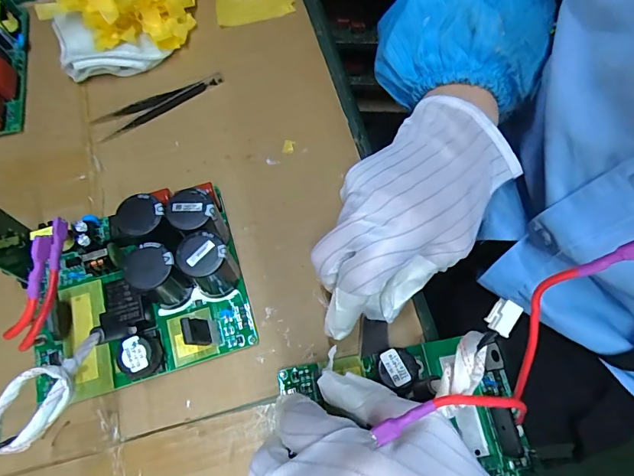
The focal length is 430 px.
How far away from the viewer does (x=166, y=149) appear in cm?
33.9

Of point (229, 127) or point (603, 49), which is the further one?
point (229, 127)

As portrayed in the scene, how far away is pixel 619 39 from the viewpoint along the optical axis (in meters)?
0.216

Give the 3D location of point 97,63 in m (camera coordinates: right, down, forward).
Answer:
(-0.179, -0.143, 0.348)

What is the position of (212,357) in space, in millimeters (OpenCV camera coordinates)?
(-66, 76, 272)

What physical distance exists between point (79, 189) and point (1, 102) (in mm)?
100

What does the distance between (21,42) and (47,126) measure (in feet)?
0.309

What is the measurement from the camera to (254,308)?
0.286 metres

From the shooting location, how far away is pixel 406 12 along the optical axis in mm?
289

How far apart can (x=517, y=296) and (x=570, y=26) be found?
0.206 m

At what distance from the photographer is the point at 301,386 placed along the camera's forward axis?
261 mm

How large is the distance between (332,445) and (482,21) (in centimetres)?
25.4

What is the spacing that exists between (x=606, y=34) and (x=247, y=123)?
0.788ft

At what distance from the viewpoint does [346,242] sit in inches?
9.65

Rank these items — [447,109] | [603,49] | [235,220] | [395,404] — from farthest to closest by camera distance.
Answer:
1. [235,220]
2. [447,109]
3. [603,49]
4. [395,404]

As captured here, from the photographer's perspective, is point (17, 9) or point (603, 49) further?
point (17, 9)

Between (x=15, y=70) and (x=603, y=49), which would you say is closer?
(x=603, y=49)

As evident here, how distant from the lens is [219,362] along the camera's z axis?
27.3 cm

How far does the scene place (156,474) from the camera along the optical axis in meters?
0.251

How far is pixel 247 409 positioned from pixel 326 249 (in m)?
0.113

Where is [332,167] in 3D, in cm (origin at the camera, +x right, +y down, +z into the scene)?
(1.2, -5.5, 32.9)

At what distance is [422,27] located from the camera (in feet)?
0.937

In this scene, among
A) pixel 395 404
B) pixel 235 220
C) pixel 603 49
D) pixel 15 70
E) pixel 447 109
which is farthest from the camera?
pixel 15 70
